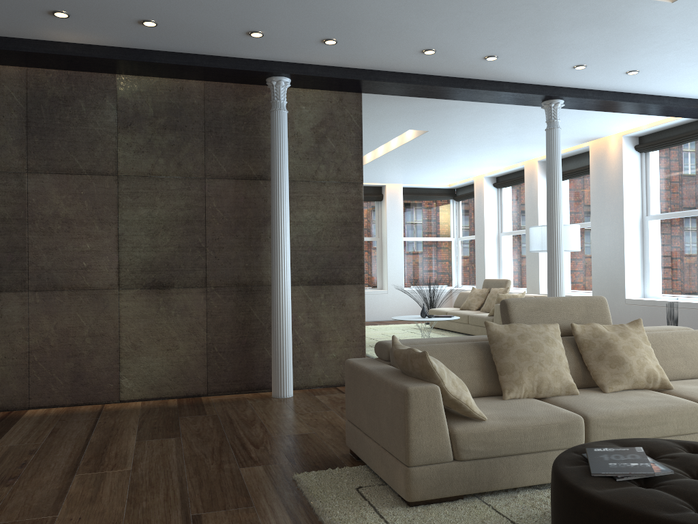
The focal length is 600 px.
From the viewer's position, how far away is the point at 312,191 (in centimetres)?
587

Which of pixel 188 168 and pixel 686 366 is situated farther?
pixel 188 168

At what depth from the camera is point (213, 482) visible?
130 inches

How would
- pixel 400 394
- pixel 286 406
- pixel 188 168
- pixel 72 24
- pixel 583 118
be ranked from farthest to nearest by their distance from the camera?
pixel 583 118, pixel 188 168, pixel 286 406, pixel 72 24, pixel 400 394

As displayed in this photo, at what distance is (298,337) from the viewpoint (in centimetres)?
581

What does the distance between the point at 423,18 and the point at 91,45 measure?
8.76 ft

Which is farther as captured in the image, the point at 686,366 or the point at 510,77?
the point at 510,77

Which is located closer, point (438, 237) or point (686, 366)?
point (686, 366)

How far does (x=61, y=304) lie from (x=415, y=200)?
9.67 metres

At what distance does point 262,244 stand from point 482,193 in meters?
7.69

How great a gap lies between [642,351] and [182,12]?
3853mm

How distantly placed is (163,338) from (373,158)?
579 cm

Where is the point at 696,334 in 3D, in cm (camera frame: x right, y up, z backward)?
(240, -50, -418)

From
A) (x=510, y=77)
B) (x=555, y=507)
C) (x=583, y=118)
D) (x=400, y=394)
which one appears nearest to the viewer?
(x=555, y=507)

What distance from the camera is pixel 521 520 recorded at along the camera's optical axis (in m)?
2.68

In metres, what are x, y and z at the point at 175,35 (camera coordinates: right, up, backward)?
(-1.36, 1.77, -4.73)

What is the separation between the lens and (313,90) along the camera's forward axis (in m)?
5.89

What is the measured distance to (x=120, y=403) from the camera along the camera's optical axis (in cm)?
531

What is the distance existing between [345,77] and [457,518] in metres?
4.04

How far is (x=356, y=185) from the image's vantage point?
6003 mm

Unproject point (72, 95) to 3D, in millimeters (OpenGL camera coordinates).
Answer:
(-2399, 1440, -5246)

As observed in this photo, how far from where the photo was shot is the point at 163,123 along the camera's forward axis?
17.9 feet

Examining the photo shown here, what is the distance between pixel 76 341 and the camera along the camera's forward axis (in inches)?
206
